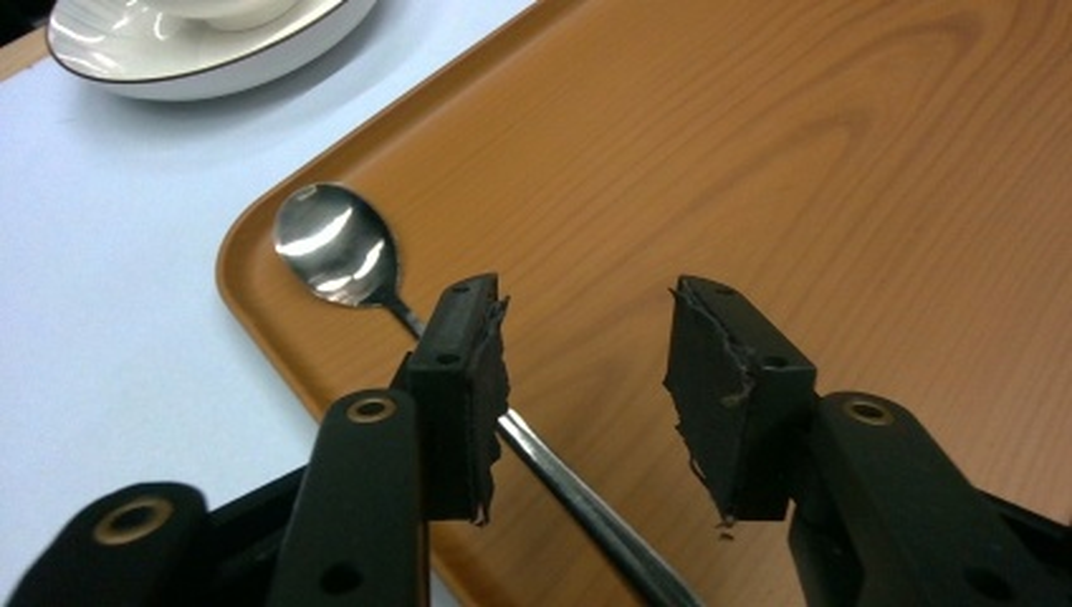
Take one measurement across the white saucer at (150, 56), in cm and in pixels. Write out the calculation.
True span ≈ 13.3 cm
Edge pixels: (51, 50), (322, 50)
Apparent span = 322 - 51 = 271 px
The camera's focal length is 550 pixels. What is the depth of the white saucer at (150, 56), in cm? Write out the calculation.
Distance = focal length · true span / apparent span = 550 · 13.3 / 271 = 27.0 cm
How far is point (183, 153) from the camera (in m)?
0.26
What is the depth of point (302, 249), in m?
0.19
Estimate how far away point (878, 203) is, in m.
0.18
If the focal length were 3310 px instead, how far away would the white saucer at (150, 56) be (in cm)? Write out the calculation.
Distance = focal length · true span / apparent span = 3310 · 13.3 / 271 = 162.4 cm
